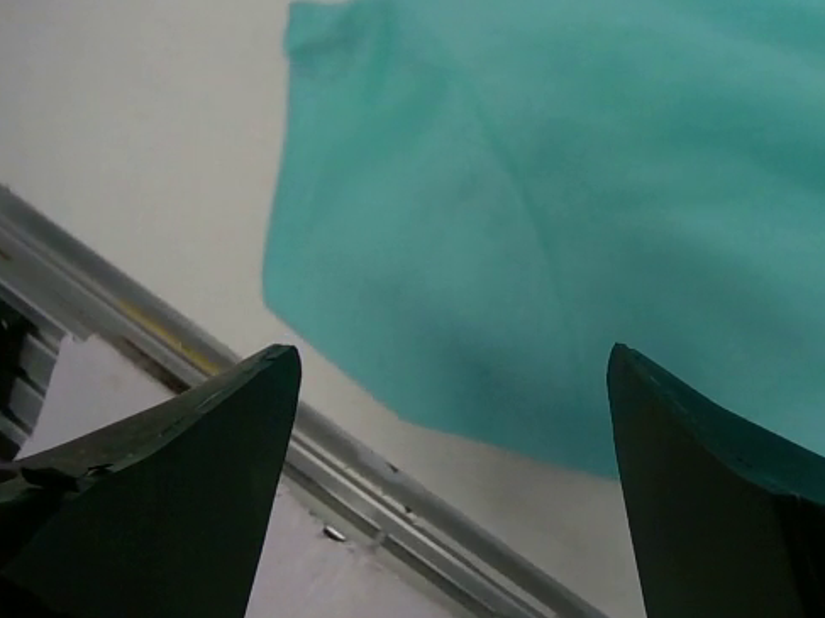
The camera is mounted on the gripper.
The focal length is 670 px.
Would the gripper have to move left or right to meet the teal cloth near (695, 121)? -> Right.
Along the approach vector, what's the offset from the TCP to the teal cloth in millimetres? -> About 92 mm.
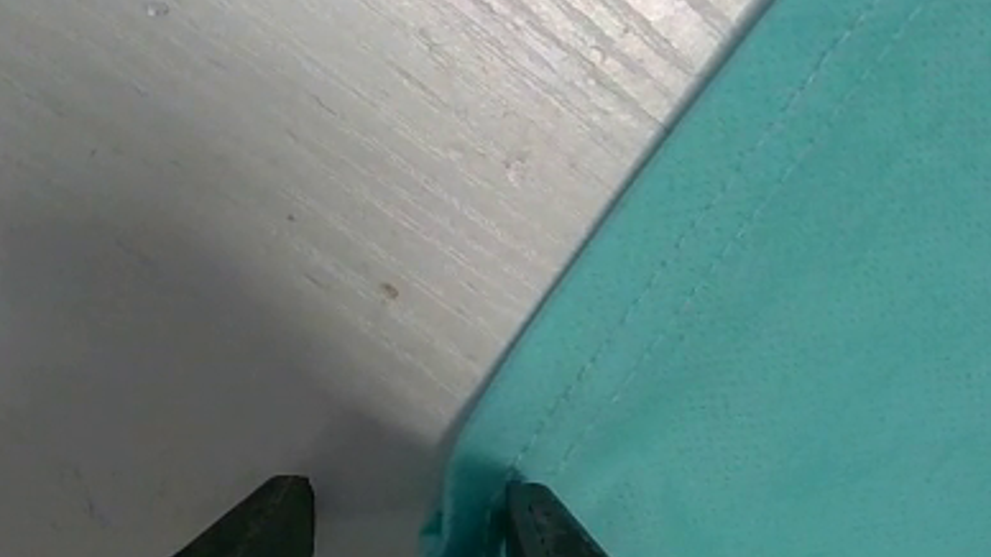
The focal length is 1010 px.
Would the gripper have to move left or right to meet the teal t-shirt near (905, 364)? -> Right.
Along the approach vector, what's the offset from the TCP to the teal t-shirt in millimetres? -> About 22 mm.
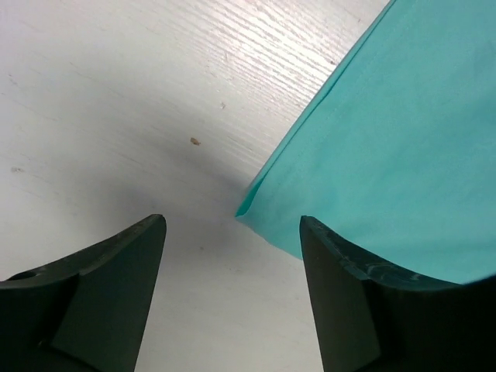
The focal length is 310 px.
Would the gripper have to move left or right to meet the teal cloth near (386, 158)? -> Right.
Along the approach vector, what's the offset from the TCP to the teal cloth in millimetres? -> About 72 mm.
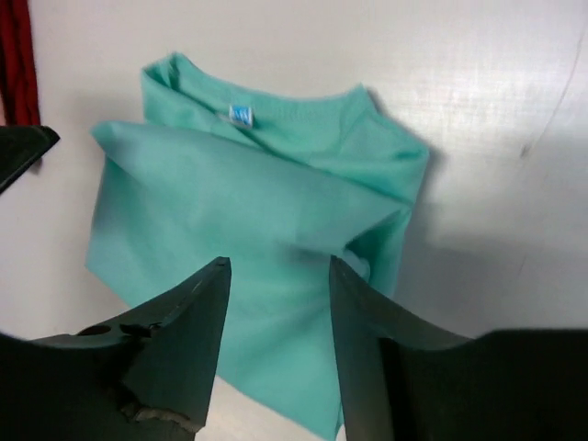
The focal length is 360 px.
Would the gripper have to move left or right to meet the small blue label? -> Left.
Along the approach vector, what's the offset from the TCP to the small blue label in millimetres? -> About 137 mm.
